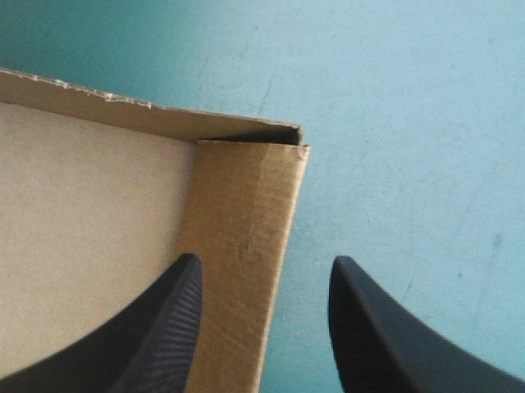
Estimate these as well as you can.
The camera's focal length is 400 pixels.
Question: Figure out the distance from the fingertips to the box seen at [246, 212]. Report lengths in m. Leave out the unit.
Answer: 0.083

